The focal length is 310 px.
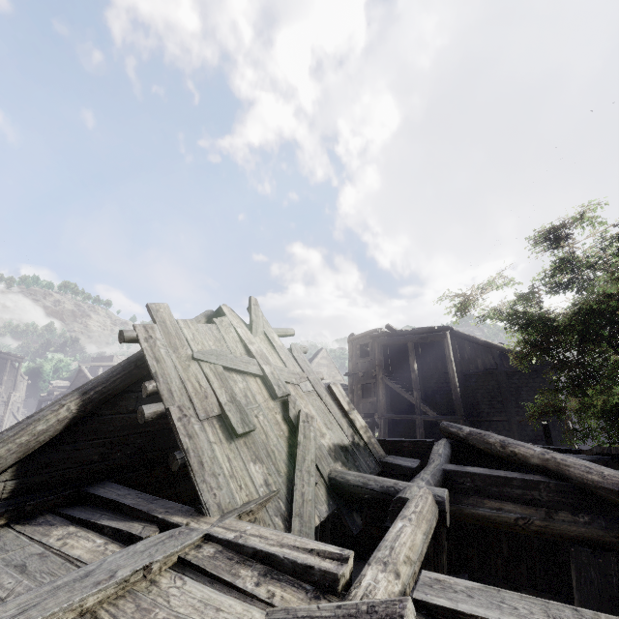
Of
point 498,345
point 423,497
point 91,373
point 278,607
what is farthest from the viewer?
point 91,373

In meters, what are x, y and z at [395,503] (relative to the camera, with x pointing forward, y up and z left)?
(4.07, -2.55, -1.13)

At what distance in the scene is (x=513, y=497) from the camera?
522cm

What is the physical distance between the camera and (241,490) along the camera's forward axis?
4.14m

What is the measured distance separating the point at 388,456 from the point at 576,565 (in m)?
3.12

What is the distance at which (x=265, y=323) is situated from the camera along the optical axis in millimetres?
7492

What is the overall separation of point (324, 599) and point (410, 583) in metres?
0.77

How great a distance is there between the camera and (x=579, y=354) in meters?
13.6

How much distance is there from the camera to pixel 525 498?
5.14 m

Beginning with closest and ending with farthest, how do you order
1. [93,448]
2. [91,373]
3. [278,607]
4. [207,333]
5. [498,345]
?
[278,607] → [93,448] → [207,333] → [498,345] → [91,373]

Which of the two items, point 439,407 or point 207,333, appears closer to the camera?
point 207,333

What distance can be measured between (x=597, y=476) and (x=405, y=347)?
18.7 m

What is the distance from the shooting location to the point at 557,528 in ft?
15.9

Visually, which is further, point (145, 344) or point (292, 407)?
point (292, 407)

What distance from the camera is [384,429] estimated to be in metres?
20.0

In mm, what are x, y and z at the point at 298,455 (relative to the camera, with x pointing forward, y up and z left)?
(4969, -2337, 179)

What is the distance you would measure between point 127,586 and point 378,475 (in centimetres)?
470

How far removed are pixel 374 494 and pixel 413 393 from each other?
53.9 feet

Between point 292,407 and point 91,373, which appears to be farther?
point 91,373

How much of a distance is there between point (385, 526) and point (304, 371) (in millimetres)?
5083

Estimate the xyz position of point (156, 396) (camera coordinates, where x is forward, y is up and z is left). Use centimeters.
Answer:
(582, -163, 288)

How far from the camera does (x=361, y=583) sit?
2.35 meters

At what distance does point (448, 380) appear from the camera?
68.9ft
